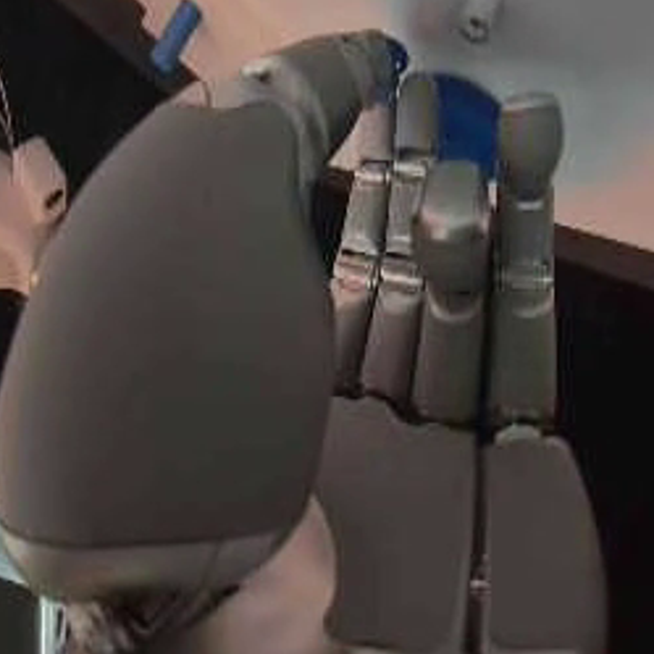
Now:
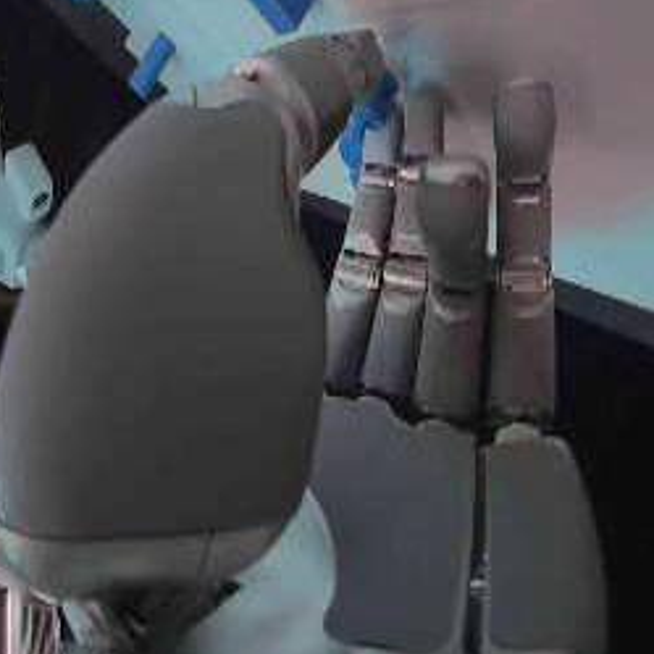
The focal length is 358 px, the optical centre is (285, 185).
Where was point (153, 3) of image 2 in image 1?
out of view
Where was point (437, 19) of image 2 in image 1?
out of view
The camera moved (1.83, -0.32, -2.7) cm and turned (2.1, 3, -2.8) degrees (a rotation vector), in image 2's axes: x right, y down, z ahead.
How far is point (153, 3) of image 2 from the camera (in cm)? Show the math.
Same point in image 1: out of view, so can't triangulate
Estimated depth ≈ 22.7 cm
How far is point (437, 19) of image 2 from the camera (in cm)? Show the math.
Same point in image 1: out of view, so can't triangulate
Estimated depth ≈ 9.7 cm
